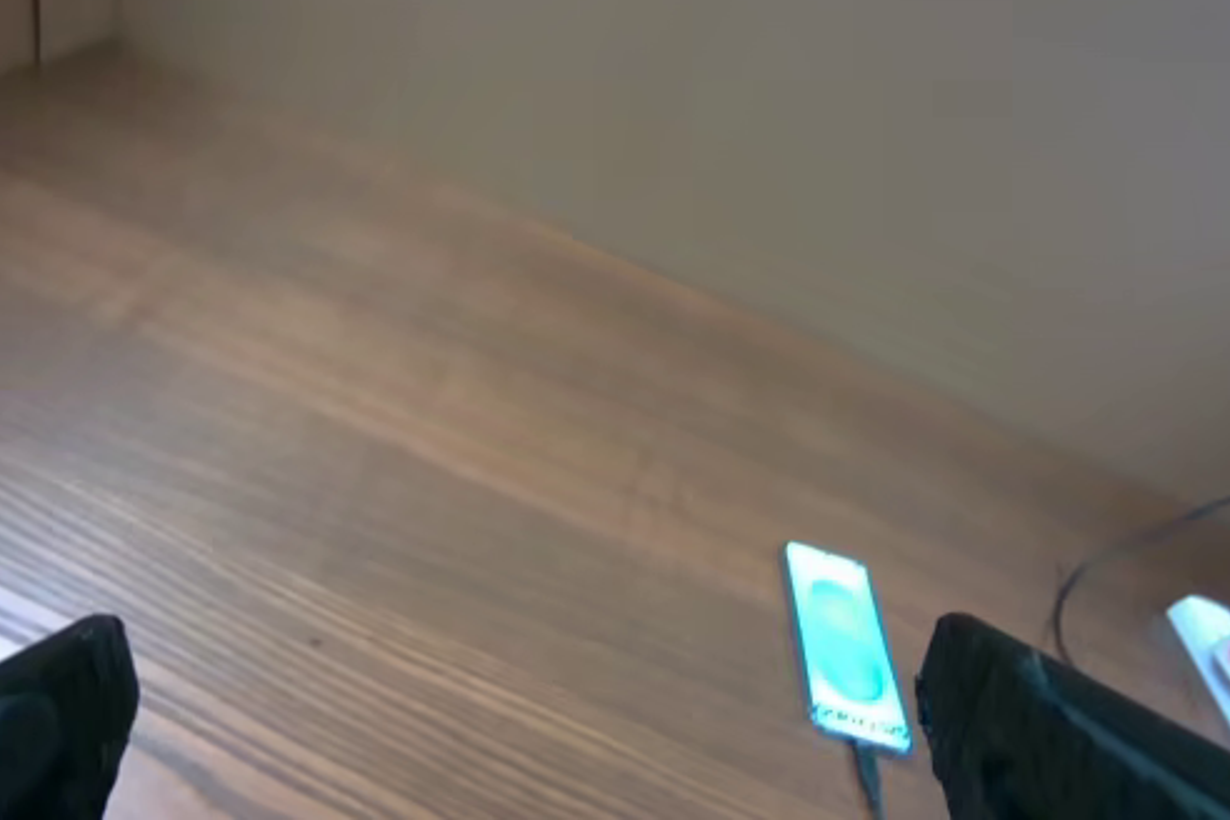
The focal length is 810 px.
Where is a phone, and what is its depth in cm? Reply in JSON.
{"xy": [858, 708], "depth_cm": 50.8}
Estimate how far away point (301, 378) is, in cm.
56.0
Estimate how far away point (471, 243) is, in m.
0.769
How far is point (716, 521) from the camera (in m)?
0.599
